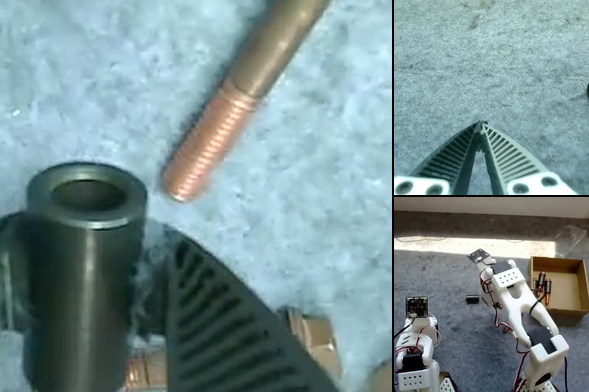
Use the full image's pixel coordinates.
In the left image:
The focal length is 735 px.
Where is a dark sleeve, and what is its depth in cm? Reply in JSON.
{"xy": [85, 283], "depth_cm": 11.0}
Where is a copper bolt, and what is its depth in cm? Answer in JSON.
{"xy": [283, 31], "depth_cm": 14.6}
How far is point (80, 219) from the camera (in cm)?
10.8
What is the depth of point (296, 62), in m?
0.159
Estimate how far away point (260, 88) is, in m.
0.152
